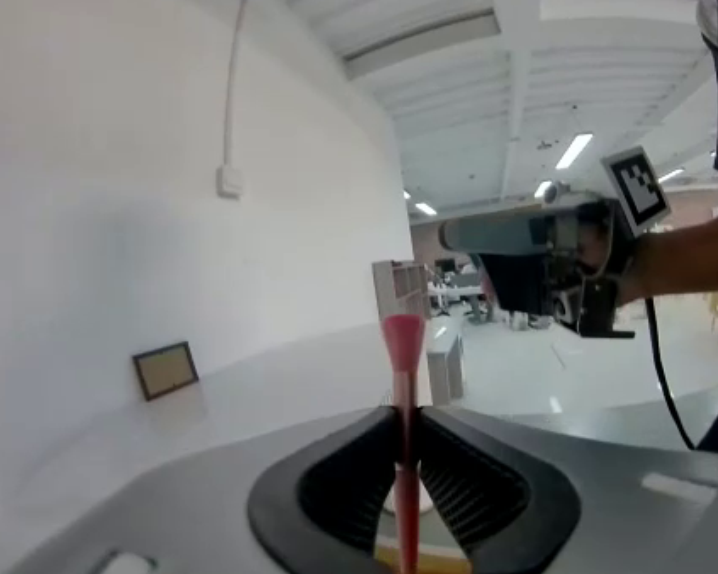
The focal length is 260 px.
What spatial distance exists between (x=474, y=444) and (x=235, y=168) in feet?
3.110

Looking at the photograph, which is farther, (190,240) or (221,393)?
(190,240)

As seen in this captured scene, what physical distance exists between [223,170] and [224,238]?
214mm

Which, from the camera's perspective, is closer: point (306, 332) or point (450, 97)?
point (306, 332)

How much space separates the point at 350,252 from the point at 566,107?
3.041 m

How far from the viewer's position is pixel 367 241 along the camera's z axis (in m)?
1.652

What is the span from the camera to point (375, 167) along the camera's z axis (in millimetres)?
1914

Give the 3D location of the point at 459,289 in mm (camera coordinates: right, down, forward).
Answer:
(1649, 45, 4012)

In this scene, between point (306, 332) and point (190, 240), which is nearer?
point (190, 240)

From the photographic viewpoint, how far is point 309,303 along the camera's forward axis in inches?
43.45

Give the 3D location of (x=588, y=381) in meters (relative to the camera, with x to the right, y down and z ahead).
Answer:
(1.993, 0.870, 1.648)

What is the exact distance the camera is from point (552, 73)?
1.497 meters

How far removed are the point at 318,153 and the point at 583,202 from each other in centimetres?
133.1

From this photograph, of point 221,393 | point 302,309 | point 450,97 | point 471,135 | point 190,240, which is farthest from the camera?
point 471,135

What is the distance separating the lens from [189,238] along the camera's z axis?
67.4cm

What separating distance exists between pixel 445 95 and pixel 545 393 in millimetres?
2926

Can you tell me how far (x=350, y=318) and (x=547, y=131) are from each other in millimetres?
3613

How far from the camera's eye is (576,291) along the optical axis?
166 millimetres

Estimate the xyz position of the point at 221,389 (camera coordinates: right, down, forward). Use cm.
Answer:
(-34.5, 25.1, 59.3)

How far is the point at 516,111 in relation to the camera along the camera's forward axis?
1.923m

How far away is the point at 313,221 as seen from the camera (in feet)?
3.875

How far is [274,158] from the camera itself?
0.980 m

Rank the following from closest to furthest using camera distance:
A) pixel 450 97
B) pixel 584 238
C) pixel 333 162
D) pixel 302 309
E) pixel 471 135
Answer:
1. pixel 584 238
2. pixel 302 309
3. pixel 333 162
4. pixel 450 97
5. pixel 471 135
